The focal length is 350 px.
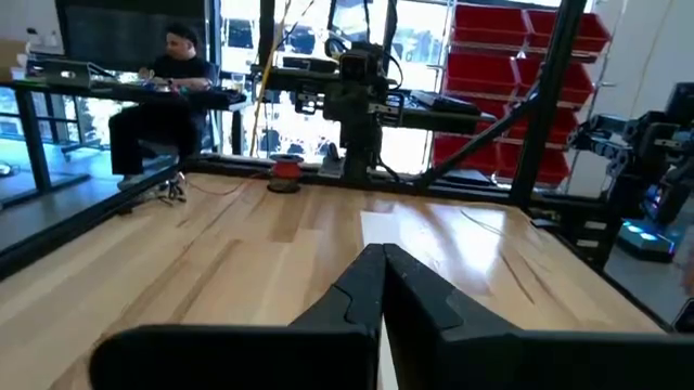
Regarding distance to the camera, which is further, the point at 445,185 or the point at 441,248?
the point at 445,185

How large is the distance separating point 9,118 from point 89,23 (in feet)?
4.480

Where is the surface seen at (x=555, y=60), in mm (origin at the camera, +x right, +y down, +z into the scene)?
(427, -288, 722)

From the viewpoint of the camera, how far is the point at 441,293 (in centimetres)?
7.1

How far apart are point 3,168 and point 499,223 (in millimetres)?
3835

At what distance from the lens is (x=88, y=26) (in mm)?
2576

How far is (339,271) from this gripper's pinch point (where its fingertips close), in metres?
0.383

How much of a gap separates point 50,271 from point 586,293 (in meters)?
0.698

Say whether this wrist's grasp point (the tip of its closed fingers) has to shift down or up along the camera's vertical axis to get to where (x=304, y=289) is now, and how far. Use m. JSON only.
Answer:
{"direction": "down", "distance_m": 0.093}

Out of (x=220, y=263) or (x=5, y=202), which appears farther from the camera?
(x=5, y=202)

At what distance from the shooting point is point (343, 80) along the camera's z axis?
58.3 centimetres

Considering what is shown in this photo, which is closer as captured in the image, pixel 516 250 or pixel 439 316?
pixel 439 316

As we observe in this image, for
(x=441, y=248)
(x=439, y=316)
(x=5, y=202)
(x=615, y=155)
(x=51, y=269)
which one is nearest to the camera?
(x=439, y=316)

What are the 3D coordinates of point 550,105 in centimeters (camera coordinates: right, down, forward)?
(43.4, -20.2, 75.5)

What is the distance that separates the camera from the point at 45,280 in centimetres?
39.5

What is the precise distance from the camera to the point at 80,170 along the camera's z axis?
3.023m

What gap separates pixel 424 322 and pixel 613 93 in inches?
127.13

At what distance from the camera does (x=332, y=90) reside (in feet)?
1.889

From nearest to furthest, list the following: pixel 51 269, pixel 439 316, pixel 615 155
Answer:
pixel 439 316
pixel 51 269
pixel 615 155

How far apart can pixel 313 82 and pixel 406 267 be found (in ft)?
1.862

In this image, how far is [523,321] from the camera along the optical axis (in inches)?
16.26

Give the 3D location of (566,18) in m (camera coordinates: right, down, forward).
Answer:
(0.433, -0.360, 0.694)

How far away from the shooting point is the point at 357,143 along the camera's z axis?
0.757m

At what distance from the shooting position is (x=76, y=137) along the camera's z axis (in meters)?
3.252

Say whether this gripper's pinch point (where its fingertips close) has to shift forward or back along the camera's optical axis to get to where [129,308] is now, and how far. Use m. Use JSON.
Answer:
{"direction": "forward", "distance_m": 0.257}

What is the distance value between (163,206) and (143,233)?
0.389 ft

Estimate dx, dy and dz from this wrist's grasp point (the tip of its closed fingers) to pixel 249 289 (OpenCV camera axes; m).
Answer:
(-0.130, 0.090, 0.311)
